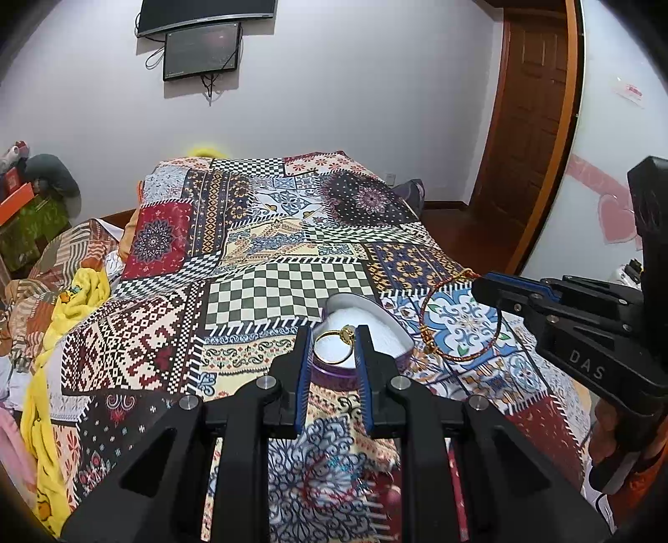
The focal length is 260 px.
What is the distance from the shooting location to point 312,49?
1.013 m

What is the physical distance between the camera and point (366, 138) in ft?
4.842

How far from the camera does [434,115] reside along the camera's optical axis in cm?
148.3

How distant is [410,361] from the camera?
0.801 feet

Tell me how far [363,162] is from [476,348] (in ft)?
5.068

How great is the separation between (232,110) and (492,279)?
144.4 cm

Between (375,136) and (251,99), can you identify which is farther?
(375,136)

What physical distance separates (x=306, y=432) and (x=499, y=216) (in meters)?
2.111

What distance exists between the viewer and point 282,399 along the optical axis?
2.86 inches

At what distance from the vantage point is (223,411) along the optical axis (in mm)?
65

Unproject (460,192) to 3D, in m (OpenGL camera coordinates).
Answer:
(1.123, 0.690, -2.032)

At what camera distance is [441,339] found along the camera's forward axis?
271mm

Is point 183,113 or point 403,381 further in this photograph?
point 183,113

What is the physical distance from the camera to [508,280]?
0.452ft

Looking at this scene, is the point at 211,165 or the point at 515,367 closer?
the point at 515,367

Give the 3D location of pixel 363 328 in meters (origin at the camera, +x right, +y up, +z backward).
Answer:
(0.014, -0.028, -0.121)

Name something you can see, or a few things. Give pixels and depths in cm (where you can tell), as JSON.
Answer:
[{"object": "bracelet", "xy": [423, 318]}, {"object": "gold ring", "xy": [347, 334]}, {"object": "patchwork bedcover", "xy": [272, 293], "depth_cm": 29.2}, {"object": "heart-shaped box", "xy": [365, 303], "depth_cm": 26.9}]

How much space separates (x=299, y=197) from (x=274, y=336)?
50.0 centimetres
